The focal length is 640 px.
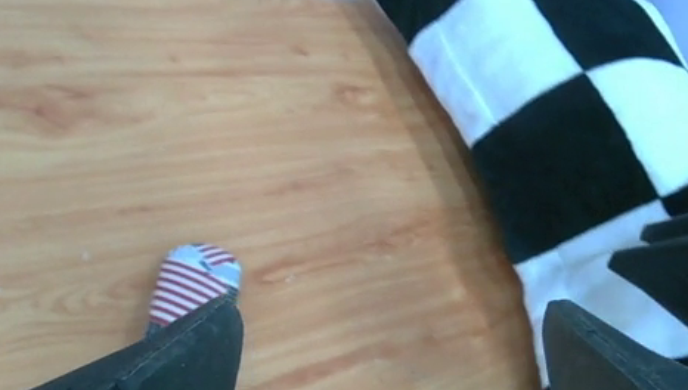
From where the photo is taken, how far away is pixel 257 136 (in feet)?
2.097

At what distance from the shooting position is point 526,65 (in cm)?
64.2

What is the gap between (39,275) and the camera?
48.1 centimetres

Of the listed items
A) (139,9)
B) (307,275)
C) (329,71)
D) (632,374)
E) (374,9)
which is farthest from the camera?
(374,9)

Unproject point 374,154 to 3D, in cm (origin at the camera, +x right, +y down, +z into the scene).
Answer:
(3.4, -4.3, 69.3)

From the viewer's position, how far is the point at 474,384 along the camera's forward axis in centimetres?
57.9

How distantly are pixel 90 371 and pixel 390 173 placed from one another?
1.963 ft

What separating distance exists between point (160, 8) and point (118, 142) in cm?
18.3

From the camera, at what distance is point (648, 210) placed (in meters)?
0.550

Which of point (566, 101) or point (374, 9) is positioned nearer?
point (566, 101)

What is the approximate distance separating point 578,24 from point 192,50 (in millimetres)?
399

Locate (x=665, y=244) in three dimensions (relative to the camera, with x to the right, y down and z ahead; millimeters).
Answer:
(195, 30, 371)

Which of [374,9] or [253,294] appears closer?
[253,294]

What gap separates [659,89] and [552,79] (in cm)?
10.6

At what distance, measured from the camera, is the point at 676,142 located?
57.8 cm

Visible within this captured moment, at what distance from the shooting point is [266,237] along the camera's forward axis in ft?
1.901

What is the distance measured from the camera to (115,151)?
0.565 m

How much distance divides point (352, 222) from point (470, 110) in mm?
177

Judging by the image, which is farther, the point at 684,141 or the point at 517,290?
the point at 517,290

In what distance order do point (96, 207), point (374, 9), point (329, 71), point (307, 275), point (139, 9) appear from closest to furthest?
point (96, 207) < point (307, 275) < point (139, 9) < point (329, 71) < point (374, 9)

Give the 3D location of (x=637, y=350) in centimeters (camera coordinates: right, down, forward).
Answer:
(5.0, 2.6, 10.3)

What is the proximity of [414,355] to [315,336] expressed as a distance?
3.78 inches

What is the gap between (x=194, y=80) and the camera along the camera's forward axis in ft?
2.118
